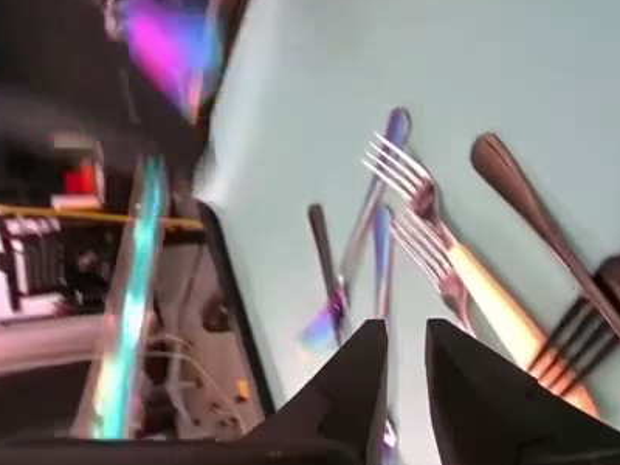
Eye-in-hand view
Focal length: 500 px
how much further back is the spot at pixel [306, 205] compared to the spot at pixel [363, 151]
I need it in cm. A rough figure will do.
8 centimetres
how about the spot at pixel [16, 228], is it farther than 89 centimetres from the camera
yes
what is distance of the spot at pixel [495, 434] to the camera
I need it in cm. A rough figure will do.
6 centimetres
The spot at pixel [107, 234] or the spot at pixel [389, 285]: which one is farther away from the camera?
the spot at pixel [107, 234]
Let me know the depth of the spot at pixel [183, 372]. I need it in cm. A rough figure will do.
406 centimetres
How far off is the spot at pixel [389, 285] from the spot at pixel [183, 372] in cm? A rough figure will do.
403 centimetres
